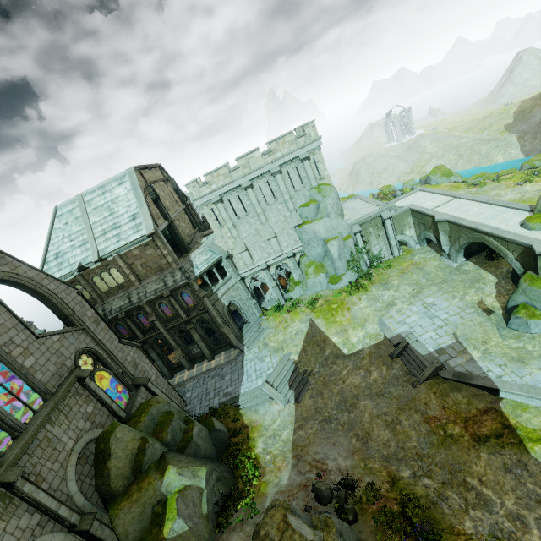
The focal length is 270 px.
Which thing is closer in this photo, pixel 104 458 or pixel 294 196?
pixel 104 458

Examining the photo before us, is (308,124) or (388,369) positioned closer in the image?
(388,369)

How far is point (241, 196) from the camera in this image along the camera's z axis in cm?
2770

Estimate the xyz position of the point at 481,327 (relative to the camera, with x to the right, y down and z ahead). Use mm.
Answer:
(15216, 4117, 19516)

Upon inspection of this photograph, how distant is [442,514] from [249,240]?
24639 millimetres

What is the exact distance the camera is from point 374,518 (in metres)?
13.4

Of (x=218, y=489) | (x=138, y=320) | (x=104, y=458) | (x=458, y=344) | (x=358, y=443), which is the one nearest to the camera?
(x=104, y=458)

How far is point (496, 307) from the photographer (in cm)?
2031

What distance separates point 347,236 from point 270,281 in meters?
9.87

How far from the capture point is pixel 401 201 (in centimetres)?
3238

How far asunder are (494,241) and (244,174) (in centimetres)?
2159

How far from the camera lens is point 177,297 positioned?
27078 millimetres

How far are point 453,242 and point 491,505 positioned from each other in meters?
19.3

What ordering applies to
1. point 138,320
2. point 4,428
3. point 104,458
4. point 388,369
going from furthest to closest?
point 138,320 > point 388,369 > point 104,458 > point 4,428

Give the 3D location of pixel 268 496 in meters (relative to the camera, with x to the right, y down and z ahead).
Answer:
(-0.12, 12.72, 15.21)

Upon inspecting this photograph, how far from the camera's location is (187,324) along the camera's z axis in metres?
28.2

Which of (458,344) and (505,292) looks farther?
(505,292)

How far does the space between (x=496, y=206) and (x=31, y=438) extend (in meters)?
34.7

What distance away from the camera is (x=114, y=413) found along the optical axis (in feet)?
57.6

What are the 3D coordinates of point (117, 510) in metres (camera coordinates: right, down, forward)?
(-7.35, 11.52, 12.96)

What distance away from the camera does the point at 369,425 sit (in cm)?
1836

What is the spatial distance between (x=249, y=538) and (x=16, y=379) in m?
14.1

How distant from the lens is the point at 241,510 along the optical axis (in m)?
14.8
